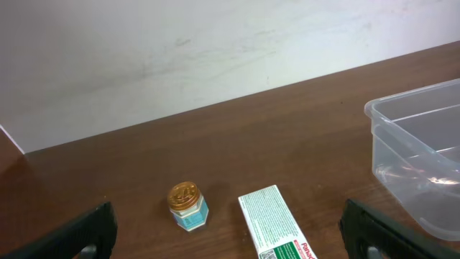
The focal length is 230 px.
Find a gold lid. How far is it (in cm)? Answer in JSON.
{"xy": [184, 193], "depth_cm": 28.7}
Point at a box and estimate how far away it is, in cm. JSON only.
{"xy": [278, 238], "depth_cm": 22.8}
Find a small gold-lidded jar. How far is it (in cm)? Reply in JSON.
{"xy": [189, 209], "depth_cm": 27.7}
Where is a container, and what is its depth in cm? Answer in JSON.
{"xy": [414, 116], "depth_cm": 28.2}
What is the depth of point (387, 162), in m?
0.277
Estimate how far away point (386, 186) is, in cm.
28.6
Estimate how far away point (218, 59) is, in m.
0.568
